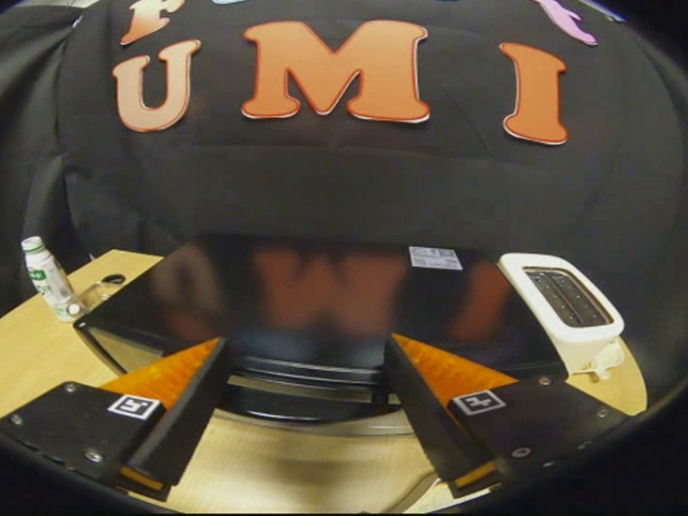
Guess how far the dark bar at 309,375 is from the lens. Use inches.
I'd estimate 6.4 inches.

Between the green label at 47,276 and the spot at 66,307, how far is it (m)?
~0.082 metres

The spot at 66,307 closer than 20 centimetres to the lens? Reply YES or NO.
NO.

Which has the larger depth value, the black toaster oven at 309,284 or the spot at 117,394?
The black toaster oven at 309,284 is more distant.

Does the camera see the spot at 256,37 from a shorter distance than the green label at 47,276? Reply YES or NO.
NO.

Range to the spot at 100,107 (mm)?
It's about 568 millimetres away.

